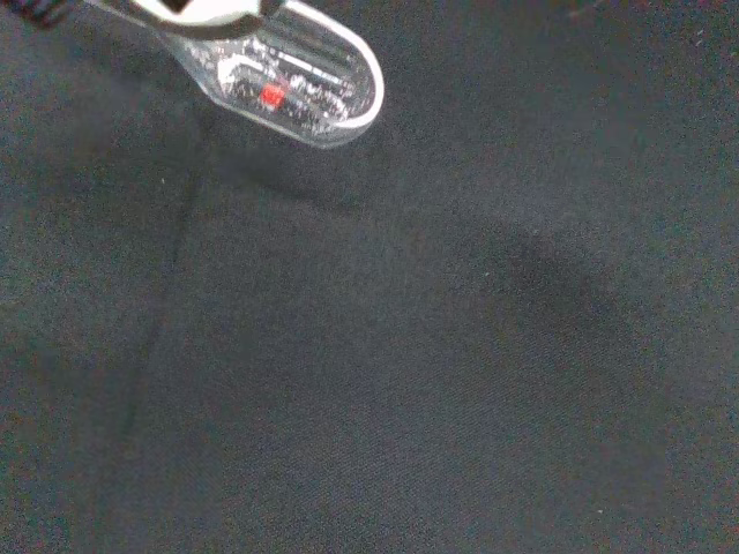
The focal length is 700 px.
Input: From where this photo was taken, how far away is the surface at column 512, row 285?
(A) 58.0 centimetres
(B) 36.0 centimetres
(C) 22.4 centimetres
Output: (C) 22.4 centimetres
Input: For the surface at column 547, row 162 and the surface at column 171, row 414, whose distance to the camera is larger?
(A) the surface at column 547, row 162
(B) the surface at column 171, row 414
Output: (A) the surface at column 547, row 162
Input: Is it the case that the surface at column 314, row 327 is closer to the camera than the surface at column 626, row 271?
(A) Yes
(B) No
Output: (A) Yes
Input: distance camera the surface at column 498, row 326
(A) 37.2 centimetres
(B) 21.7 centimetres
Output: (B) 21.7 centimetres
